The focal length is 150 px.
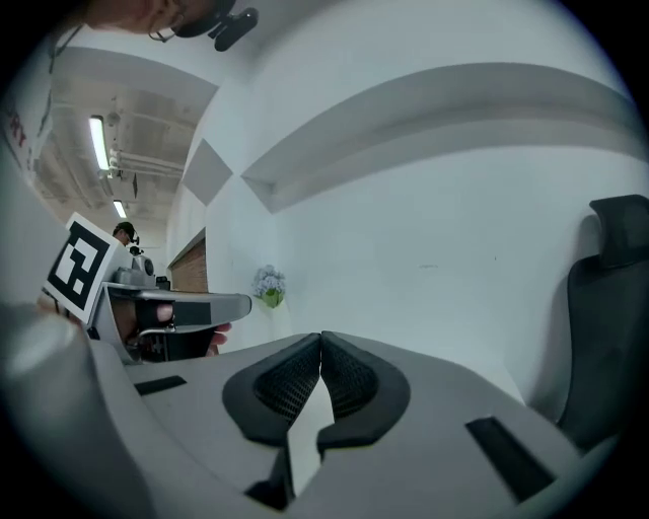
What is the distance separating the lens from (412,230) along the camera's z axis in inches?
14.55

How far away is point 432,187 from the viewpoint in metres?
0.333

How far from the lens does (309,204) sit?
1.815 ft

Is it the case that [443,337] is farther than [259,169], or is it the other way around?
[259,169]

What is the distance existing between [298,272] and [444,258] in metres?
0.481

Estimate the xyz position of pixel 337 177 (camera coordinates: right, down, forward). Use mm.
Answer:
(44, -267, 488)

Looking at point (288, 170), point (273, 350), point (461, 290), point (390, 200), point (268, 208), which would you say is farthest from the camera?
point (268, 208)

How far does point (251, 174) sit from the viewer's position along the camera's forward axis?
566mm

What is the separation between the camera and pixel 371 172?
423 millimetres

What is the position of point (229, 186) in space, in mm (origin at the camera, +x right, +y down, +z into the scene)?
(-402, -299, 559)

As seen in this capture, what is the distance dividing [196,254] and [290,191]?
1.627 metres

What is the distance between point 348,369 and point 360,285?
393 mm

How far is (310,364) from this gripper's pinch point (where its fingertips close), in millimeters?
26

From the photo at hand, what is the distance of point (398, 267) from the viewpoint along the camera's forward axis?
39.1 centimetres

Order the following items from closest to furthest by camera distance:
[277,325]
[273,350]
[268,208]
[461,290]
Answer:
[273,350]
[461,290]
[277,325]
[268,208]

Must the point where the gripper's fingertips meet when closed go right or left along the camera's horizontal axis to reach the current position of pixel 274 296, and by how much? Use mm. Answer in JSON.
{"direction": "left", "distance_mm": 162}

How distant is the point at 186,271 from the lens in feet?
6.095

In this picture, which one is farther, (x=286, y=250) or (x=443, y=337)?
(x=286, y=250)

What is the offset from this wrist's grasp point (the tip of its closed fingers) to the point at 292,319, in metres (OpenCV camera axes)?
(-0.126, 0.215, 0.504)

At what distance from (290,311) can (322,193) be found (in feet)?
1.602

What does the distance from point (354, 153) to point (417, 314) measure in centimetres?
52.8

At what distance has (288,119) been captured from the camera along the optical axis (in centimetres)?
39.7

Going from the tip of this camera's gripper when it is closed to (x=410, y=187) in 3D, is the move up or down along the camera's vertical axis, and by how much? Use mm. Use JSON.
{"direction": "up", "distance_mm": 242}

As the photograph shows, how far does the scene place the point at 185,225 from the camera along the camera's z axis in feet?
4.682

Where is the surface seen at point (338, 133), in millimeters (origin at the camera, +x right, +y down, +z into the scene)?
(45, -393, 411)

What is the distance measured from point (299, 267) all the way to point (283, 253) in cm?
10.5

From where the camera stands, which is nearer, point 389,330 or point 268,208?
point 389,330
